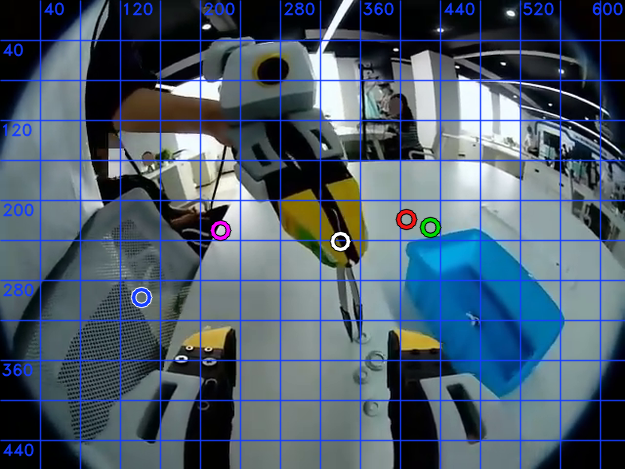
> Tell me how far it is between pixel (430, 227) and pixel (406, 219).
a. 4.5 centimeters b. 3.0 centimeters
a.
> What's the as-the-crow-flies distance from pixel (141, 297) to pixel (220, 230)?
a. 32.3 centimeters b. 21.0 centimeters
b.
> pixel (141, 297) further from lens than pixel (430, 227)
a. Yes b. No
b.
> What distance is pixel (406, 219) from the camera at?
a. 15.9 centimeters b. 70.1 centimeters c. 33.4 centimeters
c.
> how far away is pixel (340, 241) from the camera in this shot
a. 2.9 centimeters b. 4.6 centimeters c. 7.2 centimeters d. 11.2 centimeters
d.
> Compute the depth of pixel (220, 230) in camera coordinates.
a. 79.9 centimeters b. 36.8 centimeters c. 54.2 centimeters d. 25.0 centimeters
b.
